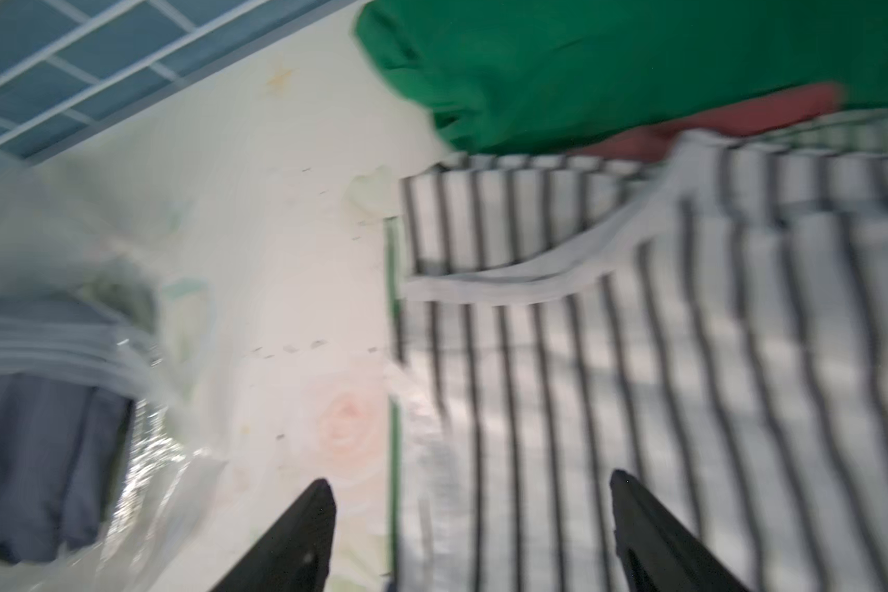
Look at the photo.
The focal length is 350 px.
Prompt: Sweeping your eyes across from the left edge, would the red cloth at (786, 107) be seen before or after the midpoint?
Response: After

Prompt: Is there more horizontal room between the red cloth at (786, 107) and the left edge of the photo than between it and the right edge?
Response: Yes

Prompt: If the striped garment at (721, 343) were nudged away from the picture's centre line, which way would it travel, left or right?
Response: Right

